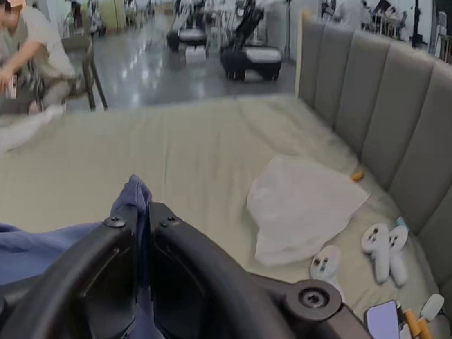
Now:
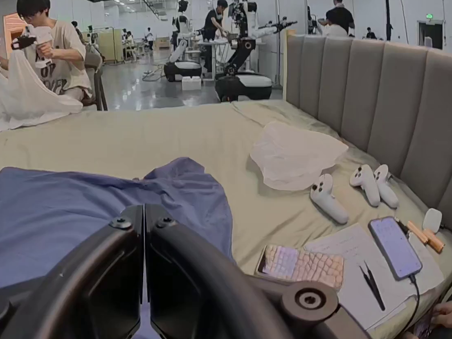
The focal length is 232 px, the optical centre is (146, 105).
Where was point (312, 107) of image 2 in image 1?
[330, 114]
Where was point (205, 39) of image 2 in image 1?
[210, 5]
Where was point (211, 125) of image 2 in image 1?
[207, 138]
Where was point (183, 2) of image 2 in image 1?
out of view
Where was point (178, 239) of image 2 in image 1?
on the gripper
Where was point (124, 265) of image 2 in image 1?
on the gripper
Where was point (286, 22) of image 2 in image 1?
out of view
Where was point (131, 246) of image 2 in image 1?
on the gripper
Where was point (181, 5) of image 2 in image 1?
out of view
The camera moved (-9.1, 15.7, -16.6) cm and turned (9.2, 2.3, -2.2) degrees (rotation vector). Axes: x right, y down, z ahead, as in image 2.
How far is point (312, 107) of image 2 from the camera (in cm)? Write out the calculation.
In image 1: (330, 114)
Lens distortion: too large to triangulate
Depth ≈ 84.1 cm
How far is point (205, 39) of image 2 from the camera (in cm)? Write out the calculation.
In image 1: (210, 5)
Lens distortion: too large to triangulate
Depth ≈ 409.0 cm
